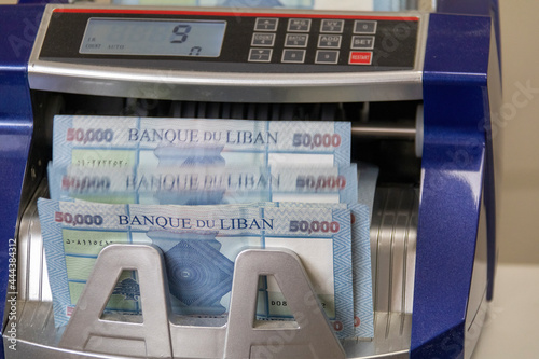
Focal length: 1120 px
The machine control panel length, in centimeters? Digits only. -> 16.9
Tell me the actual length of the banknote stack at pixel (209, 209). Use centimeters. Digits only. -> 14.8
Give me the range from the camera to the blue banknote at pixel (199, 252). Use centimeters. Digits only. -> 50.4
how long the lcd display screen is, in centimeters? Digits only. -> 6.5
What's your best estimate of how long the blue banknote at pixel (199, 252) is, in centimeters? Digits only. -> 13.7
